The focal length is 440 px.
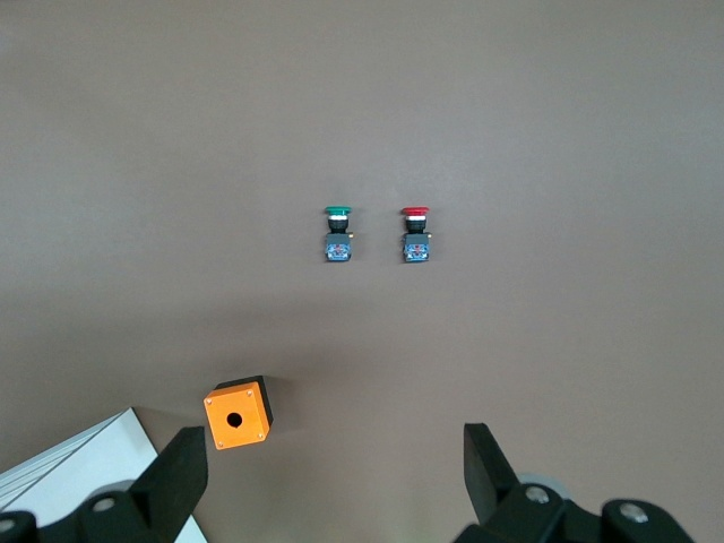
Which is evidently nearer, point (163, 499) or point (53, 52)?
point (163, 499)

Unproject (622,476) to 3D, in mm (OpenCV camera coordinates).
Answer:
(412, 325, 692)

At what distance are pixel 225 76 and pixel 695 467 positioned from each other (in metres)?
0.938

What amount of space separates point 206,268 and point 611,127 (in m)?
0.632

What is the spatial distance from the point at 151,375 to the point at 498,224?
0.576m

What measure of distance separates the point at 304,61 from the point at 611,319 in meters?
0.596

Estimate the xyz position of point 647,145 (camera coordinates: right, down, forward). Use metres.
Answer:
(0.415, -0.188, 0.635)

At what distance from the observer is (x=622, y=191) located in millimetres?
643

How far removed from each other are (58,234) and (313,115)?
421mm

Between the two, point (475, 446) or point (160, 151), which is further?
point (160, 151)

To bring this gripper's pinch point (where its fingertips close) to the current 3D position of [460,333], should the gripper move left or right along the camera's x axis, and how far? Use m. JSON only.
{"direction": "right", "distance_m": 0.158}

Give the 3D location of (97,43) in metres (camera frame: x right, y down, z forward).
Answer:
(-0.381, -0.329, 0.619)

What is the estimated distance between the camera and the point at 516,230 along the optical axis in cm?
64.9

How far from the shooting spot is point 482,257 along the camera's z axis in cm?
65.4

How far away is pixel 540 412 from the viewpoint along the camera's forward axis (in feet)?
2.231

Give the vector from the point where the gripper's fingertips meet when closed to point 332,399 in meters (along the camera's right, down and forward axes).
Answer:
(-0.039, 0.136, 0.513)

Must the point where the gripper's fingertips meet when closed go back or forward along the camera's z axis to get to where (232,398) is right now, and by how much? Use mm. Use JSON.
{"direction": "forward", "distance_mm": 451}

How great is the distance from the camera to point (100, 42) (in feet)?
2.032

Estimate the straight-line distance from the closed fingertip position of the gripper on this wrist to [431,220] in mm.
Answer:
515

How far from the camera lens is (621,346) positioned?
2.194ft

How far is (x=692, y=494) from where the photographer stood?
695mm

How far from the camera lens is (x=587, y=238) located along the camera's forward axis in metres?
0.651

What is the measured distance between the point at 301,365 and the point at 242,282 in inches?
6.12

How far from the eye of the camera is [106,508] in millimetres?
102

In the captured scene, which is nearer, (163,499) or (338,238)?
(163,499)
